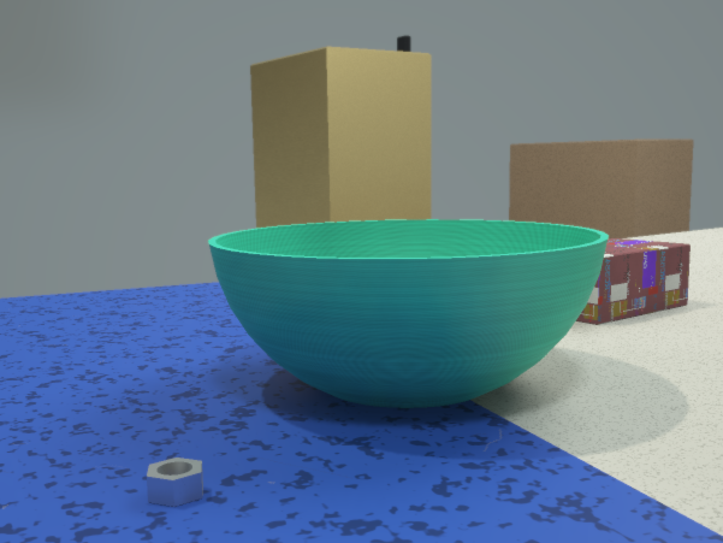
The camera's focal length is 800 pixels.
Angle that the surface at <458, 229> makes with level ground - 80°
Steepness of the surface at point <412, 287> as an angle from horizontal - 80°
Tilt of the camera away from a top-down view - 82°
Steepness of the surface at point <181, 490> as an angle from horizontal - 90°
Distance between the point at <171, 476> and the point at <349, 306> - 83 millimetres
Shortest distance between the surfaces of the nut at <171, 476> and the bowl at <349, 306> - 64 millimetres
